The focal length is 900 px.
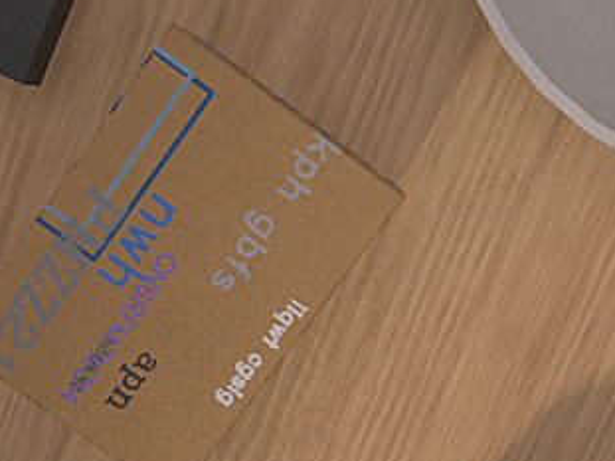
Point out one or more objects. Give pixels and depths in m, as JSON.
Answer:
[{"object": "box", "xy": [176, 262], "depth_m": 0.203}]

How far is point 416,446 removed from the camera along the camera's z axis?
24.0 centimetres

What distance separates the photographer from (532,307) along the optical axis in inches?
9.21

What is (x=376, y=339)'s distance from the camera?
0.24m

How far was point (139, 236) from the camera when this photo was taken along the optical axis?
0.20 m

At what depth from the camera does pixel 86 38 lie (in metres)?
0.23

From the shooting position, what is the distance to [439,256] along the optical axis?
233 mm

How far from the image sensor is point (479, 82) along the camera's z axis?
0.23 meters

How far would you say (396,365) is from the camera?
23.7 cm

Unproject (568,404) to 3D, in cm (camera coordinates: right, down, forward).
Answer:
(7.0, 4.6, 23.7)
